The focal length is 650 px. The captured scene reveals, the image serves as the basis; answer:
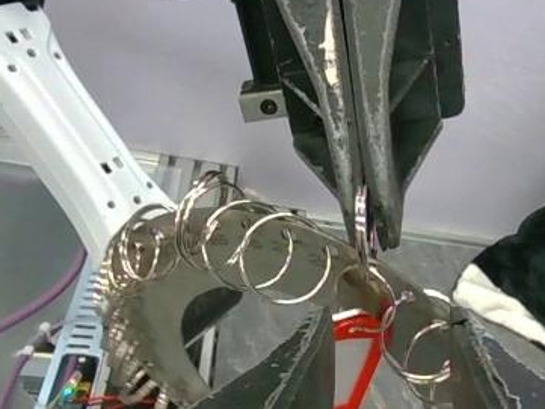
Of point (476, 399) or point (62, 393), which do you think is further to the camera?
point (62, 393)

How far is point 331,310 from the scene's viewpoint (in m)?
0.156

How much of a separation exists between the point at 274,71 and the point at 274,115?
0.015 meters

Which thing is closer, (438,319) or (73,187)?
(438,319)

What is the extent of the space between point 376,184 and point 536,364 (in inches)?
22.38

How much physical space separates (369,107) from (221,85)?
0.612m

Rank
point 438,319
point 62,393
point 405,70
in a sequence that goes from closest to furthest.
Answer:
point 438,319 < point 405,70 < point 62,393

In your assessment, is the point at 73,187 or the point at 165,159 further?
the point at 165,159

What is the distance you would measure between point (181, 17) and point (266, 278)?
60.1cm

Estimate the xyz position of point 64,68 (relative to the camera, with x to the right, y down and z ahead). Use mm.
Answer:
(-139, -92, 491)

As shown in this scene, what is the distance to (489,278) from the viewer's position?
71.2 centimetres

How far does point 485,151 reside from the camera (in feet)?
2.592

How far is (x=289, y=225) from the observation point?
0.161 meters

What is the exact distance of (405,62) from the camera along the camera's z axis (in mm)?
204

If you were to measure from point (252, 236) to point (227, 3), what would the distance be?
58.3 centimetres

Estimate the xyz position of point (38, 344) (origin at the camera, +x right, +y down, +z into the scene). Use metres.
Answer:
(-0.189, 0.118, 0.578)

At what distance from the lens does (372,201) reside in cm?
16.0

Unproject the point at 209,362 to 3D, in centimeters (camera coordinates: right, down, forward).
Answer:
(-5.4, 14.1, 59.3)

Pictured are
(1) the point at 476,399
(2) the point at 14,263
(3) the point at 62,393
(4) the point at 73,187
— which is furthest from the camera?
(2) the point at 14,263

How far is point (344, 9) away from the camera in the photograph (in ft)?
0.582

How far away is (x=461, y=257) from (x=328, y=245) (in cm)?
64.3

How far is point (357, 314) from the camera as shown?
15.7 centimetres

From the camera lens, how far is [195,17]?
718 millimetres
